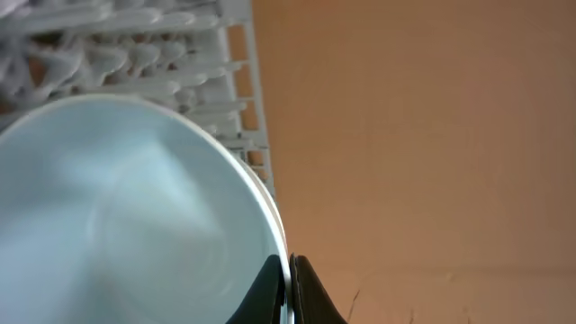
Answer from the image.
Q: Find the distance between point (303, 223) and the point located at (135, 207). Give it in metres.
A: roughly 0.457 m
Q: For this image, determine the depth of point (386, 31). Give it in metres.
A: 0.449 m or so.
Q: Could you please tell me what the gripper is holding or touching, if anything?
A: The gripper appears to be holding the rim of a smooth, rounded piece of dishware.
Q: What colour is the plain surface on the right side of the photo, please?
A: It is tan or orange-brown.
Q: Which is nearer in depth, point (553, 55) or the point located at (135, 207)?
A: Should be the point located at (135, 207).
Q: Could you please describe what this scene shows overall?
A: A smooth, rounded pale object, which looks like a piece of dishware, fills the lower left of the view, with dark gripper tips at its rim. Behind it is a light-coloured rack with rows of prongs, like a dish rack. The right side is a plain tan or orange-brown surface.
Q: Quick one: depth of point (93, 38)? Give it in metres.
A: The camera is 0.257 m from point (93, 38).
